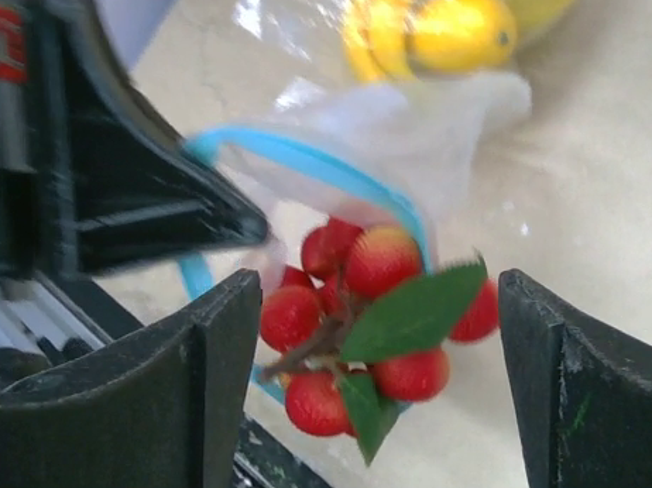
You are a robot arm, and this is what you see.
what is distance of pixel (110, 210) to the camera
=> 0.214 m
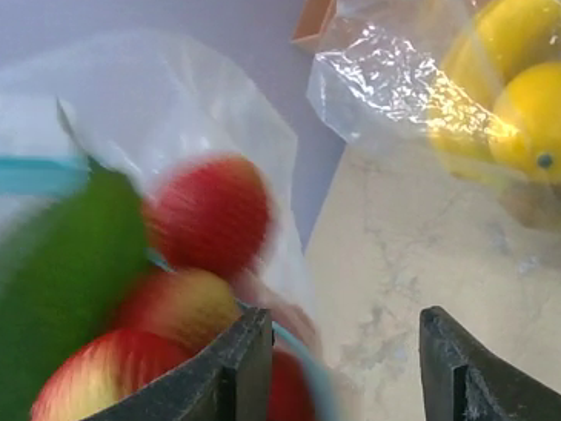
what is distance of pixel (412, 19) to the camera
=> 0.319 m
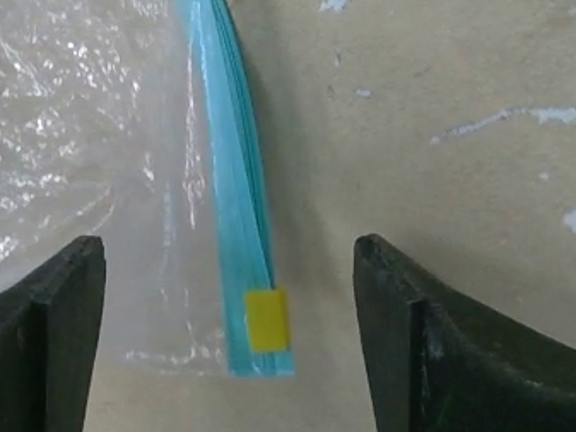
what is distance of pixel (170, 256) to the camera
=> 0.198 m
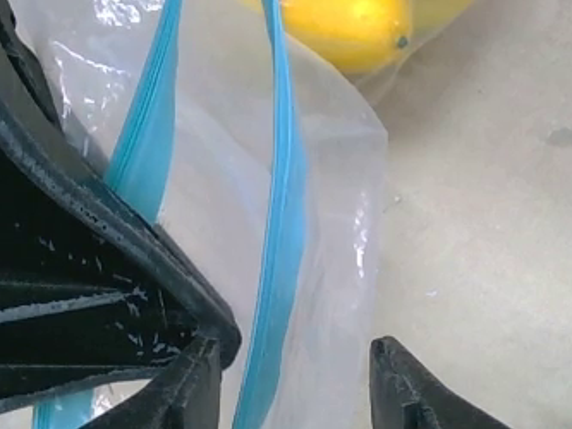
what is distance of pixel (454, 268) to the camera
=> 0.405 m
